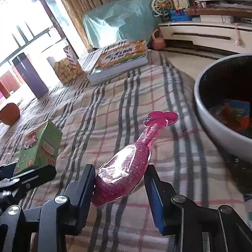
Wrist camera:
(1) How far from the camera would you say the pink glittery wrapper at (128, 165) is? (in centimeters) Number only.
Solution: 11.1
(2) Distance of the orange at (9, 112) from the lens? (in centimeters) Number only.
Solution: 49.0
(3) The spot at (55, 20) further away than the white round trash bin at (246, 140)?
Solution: Yes
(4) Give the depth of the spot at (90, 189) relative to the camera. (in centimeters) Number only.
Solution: 9.4
